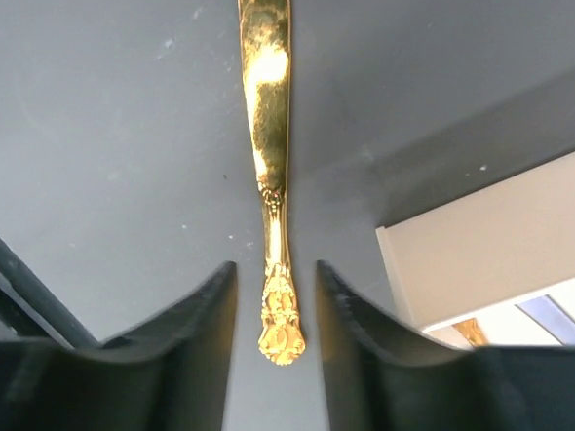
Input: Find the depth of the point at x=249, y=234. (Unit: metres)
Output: I'd estimate 0.185 metres.
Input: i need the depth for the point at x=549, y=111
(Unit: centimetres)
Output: I'd say 15.3 centimetres.
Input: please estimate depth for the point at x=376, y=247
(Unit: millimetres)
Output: Roughly 184 millimetres.
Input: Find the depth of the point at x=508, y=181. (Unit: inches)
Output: Around 6.4 inches.
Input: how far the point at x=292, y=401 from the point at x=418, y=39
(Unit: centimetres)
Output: Just about 20.6 centimetres.
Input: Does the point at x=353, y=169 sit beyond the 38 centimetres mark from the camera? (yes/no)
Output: no
